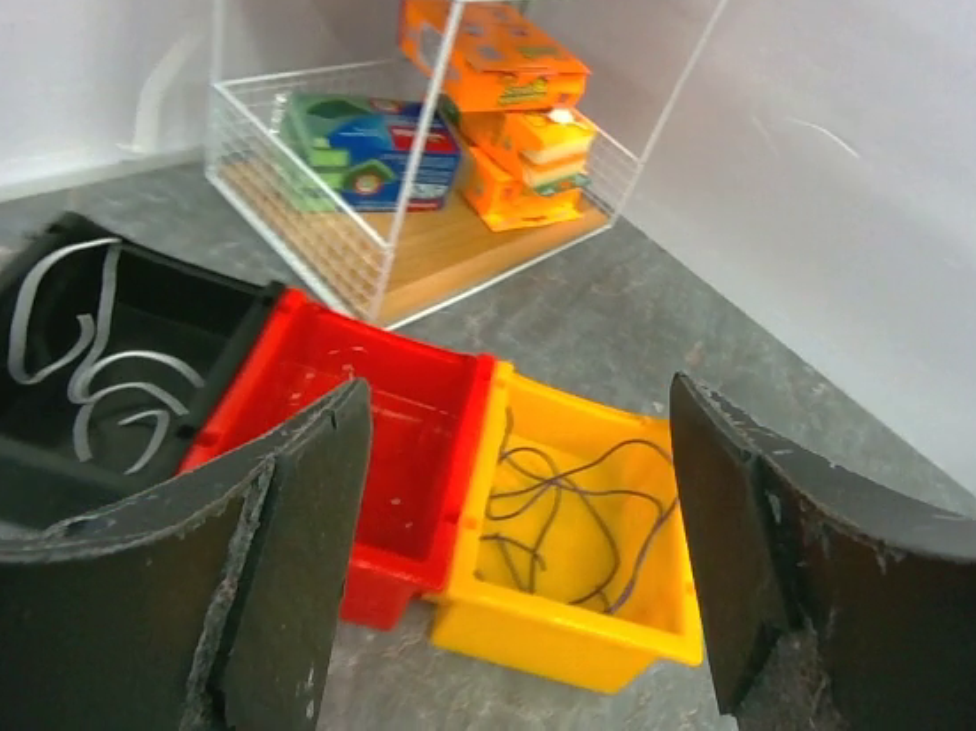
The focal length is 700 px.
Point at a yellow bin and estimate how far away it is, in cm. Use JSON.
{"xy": [516, 616], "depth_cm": 29.7}
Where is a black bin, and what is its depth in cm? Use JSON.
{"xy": [20, 469], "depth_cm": 27.1}
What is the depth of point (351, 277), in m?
0.496
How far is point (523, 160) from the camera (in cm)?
57.0
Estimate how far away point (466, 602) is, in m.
0.293
